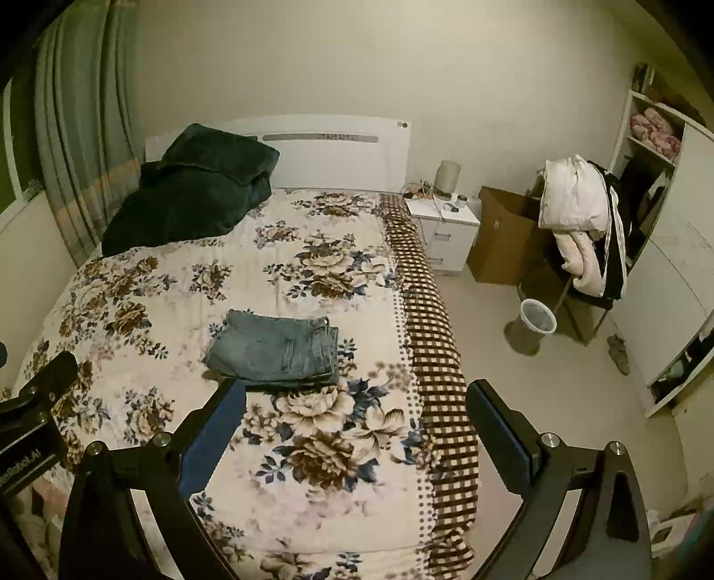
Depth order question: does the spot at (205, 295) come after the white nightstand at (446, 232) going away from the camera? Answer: nope
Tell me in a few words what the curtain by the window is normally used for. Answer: blocking light and giving privacy
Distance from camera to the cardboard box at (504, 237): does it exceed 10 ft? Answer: nope
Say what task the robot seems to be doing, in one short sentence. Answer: The robot seems to be folding a pair of jeans on a bed.
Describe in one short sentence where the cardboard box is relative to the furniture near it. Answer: The cardboard box is on the floor between the white nightstand and the chair piled with clothes.
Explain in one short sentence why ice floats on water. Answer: Ice floats because water expands as it freezes, making ice less dense than liquid water.
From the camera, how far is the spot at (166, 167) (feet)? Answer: The spot at (166, 167) appears at a camera distance of 3.6 ft.
